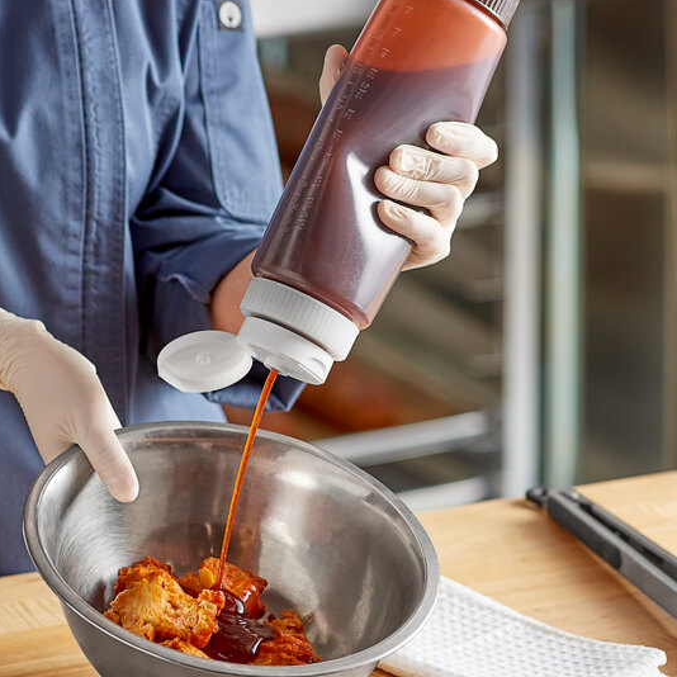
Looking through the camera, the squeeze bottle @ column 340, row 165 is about 32.8 inches away.
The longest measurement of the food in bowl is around 4.6 inches.
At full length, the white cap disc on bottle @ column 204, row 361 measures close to 2.0 inches.
